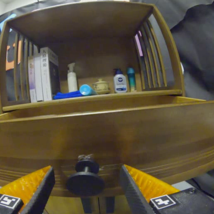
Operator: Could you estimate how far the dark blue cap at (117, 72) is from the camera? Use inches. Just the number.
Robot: 25.5
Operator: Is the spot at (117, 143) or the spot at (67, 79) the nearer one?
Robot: spot at (117, 143)
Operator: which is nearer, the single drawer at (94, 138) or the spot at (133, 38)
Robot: single drawer at (94, 138)
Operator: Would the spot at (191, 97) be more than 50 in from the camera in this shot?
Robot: no
